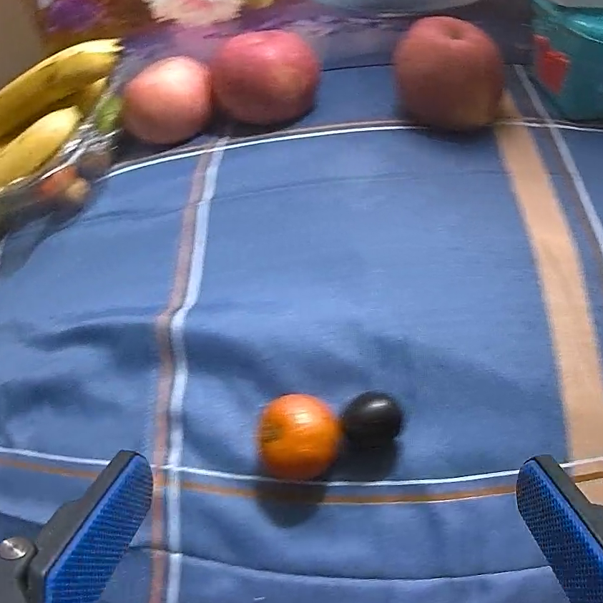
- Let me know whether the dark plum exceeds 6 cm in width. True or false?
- false
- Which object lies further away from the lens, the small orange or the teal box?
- Farther: the teal box
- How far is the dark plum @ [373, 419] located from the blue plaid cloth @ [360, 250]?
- I get 9.9 cm.
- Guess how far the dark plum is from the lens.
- It's 18.2 cm away.
